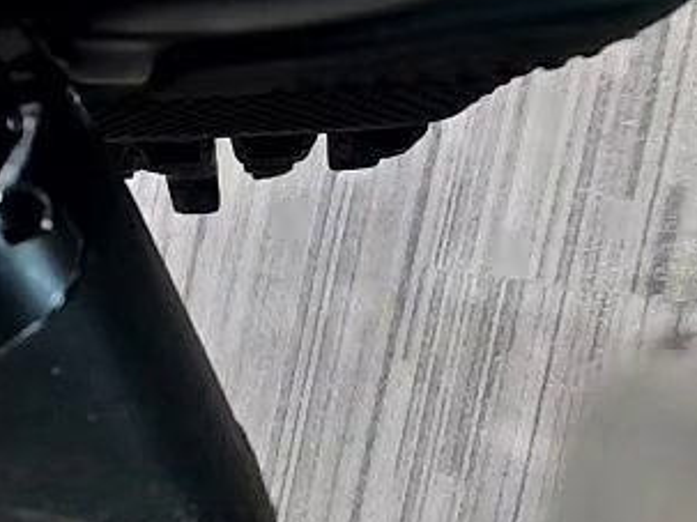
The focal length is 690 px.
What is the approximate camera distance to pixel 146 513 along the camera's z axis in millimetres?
71

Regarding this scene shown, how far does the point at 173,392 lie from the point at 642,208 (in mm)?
619

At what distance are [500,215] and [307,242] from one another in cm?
20.2

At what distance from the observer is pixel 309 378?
745 mm

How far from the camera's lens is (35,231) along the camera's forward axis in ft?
0.198

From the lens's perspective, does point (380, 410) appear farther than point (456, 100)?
Yes

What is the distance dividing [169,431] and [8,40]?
4.1 cm

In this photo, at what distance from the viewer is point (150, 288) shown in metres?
0.072

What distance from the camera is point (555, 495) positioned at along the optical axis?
0.624m

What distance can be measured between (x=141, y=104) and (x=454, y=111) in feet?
0.118

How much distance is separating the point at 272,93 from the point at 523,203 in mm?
626

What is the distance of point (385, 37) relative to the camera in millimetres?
66

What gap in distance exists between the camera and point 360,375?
0.719 metres

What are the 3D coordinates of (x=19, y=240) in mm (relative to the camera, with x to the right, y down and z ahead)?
(-30, -2, 59)

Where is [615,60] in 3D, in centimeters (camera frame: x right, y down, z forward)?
(21.7, -16.8, 66.6)

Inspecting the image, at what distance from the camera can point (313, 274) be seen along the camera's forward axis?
2.503ft

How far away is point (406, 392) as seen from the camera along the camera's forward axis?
696mm

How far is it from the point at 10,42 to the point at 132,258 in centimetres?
2.4

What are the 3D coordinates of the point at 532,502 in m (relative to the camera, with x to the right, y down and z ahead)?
(0.151, 0.206, 0.632)

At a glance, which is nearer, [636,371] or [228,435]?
[228,435]

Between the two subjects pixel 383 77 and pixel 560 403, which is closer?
pixel 383 77
